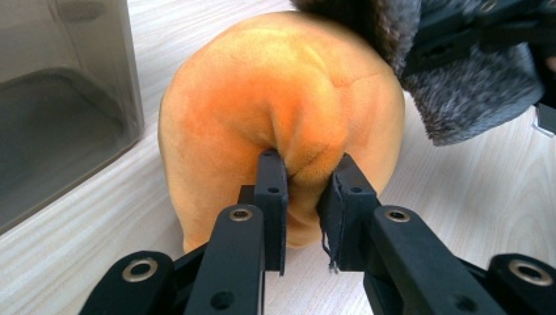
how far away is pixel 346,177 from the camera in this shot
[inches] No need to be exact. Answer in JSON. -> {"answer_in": 3}
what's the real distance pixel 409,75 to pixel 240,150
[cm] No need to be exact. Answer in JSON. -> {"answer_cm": 10}
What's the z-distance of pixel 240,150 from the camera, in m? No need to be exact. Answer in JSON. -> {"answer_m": 0.10}
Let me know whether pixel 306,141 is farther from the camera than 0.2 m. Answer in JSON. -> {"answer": false}
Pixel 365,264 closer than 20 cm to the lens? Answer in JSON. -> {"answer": true}
